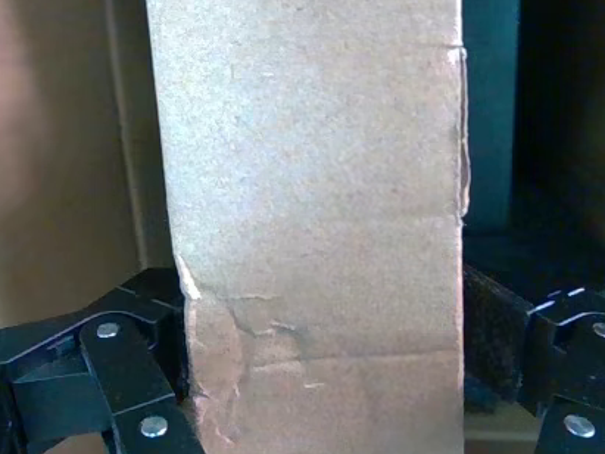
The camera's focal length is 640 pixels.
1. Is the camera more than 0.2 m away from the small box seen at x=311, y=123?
No.
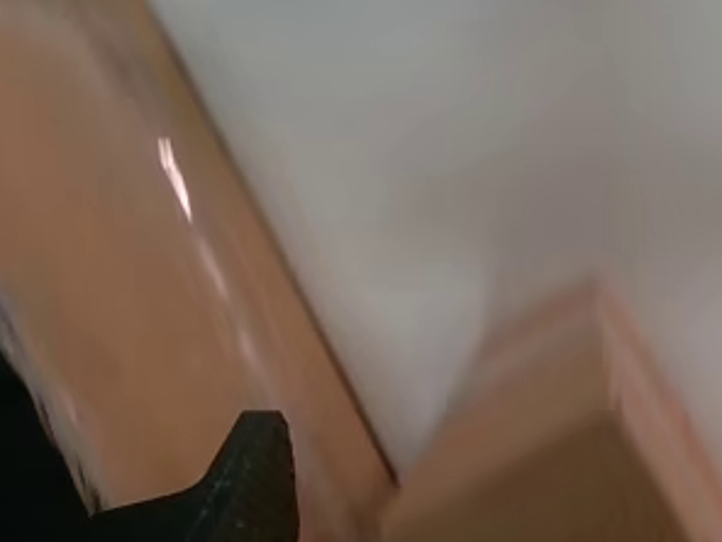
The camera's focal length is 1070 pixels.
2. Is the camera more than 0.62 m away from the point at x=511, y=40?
No.
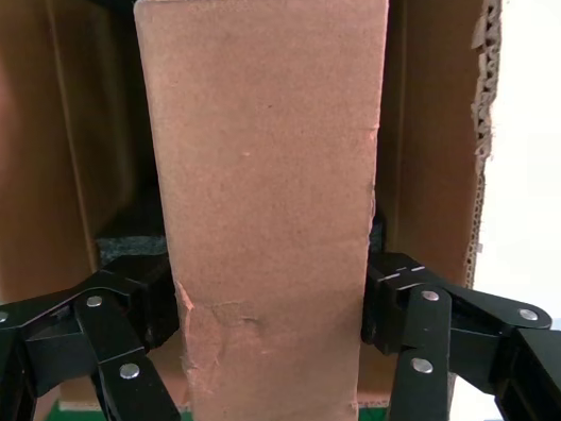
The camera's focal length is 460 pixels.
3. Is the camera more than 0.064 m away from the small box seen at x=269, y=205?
Yes.
